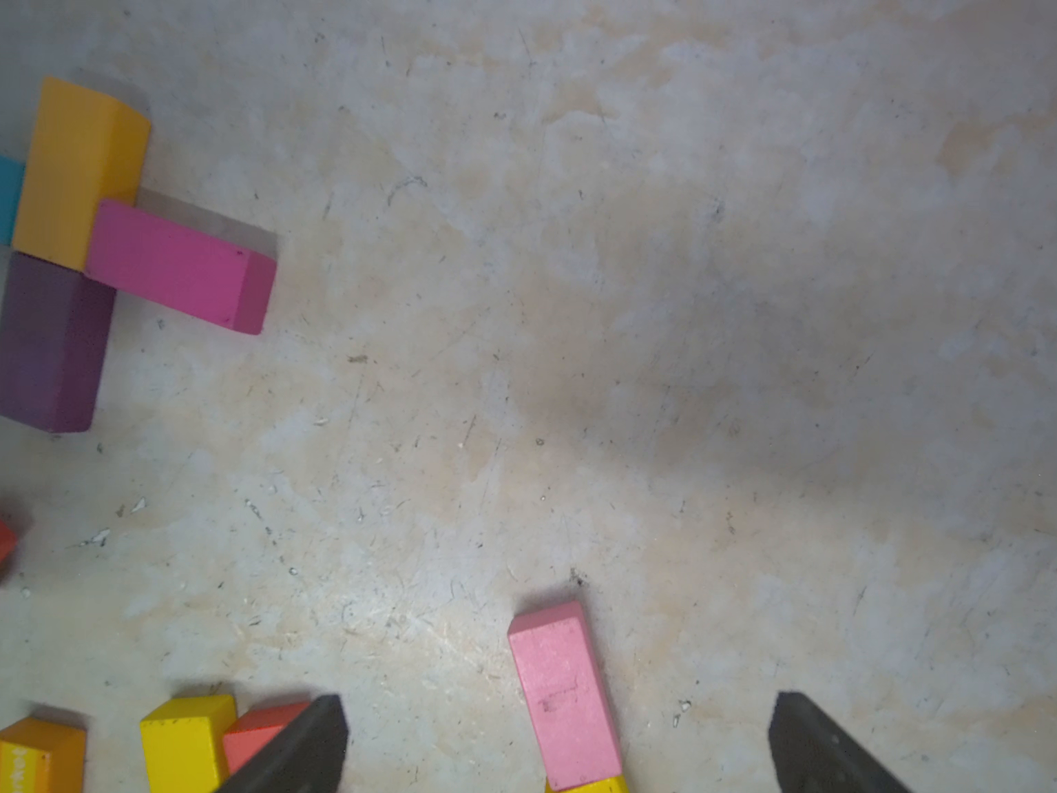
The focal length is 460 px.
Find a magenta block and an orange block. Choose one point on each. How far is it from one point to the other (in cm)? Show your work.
Magenta block: at (180, 263), depth ≈ 16.5 cm
Orange block: at (80, 170), depth ≈ 16.3 cm
Gap in the image plane ≈ 4.4 cm
Depth gap = 16.5 - 16.3 = 0.2 cm
Distance = √(gap in the image plane² + depth gap²) = √(4.4² + 0.2²) = 4.4 cm
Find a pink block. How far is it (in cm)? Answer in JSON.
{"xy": [565, 701], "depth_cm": 17.1}
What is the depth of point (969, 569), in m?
0.17
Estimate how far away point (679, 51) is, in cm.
16.5
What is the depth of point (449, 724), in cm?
18.9
